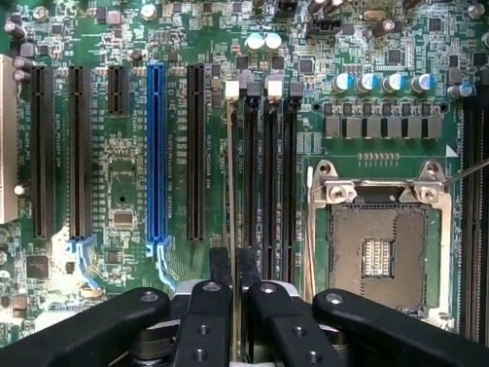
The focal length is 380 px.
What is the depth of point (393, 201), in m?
0.20
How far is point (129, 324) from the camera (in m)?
0.09
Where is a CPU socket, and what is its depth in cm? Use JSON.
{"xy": [375, 249], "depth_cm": 19.9}
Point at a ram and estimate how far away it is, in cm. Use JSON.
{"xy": [251, 176], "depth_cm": 19.7}
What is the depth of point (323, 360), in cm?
7.4
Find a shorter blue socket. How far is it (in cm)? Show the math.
Location: (156, 157)
Endpoints: (157, 63), (157, 242)
Size in pixels = 242 - 63 = 179 px
Actual size: about 8.9 cm
Depth = focal length * actual size / size in pixels = 380 * 8.9 / 179 = 18.9 cm
